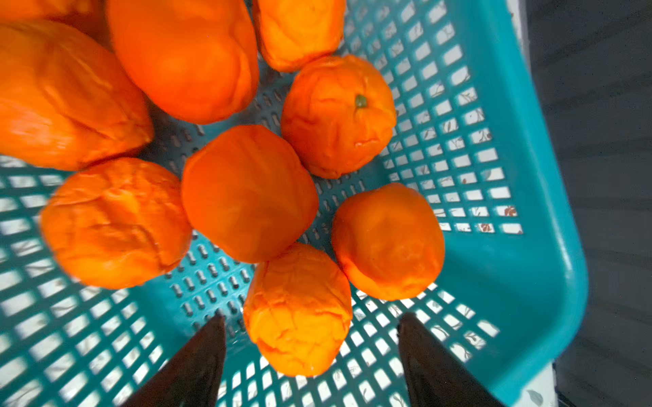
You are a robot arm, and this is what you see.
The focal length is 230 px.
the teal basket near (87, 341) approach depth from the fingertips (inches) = 0.6
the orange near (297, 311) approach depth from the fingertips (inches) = 0.8
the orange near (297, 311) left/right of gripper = left
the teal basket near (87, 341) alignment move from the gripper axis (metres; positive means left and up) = (0.126, -0.032)
